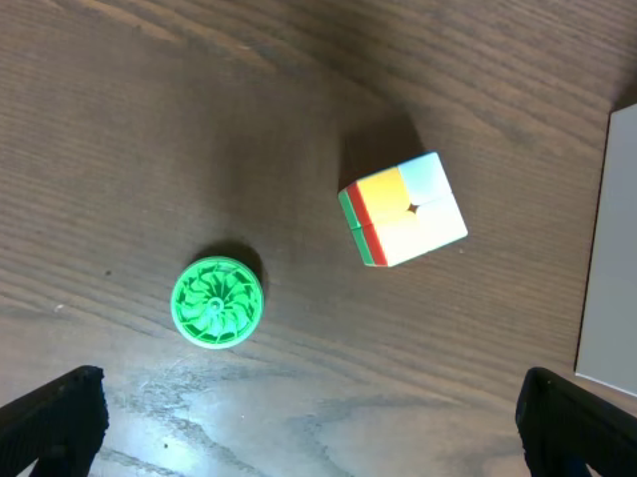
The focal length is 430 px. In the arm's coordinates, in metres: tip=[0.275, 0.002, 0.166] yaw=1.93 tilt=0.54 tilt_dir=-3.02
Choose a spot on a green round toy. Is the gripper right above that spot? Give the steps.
Green round toy: at (217, 295)
Spot straight below the gripper: (263, 311)
Error right in the image ≈ -0.026 m
Error up in the image ≈ 0.012 m
Image right, in the arm's axes = (cos(yaw), sin(yaw)) = (cos(1.93), sin(1.93)) = (-0.352, 0.936)
Image up, in the arm's axes = (-sin(yaw), cos(yaw)) = (-0.936, -0.352)
Move = error right · image right + error up · image up = -0.026 · (-0.352, 0.936) + 0.012 · (-0.936, -0.352) = (-0.002, -0.029) m
Goal = tip + move = (0.275, 0.002) + (-0.002, -0.029) = (0.273, -0.027) m
Distance to move = √((-0.002)² + (-0.029)²) = 0.029 m
Lined up (within 0.02 m)? 0.029 ≥ 0.02, so no
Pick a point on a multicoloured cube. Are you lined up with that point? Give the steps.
Multicoloured cube: at (399, 203)
Spot straight below the gripper: (263, 311)
Error right in the image ≈ 0.069 m
Error up in the image ≈ 0.062 m
Image right, in the arm's axes = (cos(yaw), sin(yaw)) = (cos(1.93), sin(1.93)) = (-0.352, 0.936)
Image up, in the arm's axes = (-sin(yaw), cos(yaw)) = (-0.936, -0.352)
Move = error right · image right + error up · image up = 0.069 · (-0.352, 0.936) + 0.062 · (-0.936, -0.352) = (-0.082, 0.043) m
Goal = tip + move = (0.275, 0.002) + (-0.082, 0.043) = (0.193, 0.045) m
Distance to move = √((-0.082)² + 0.043²) = 0.093 m
Lined up (within 0.02 m)? 0.093 ≥ 0.02, so no
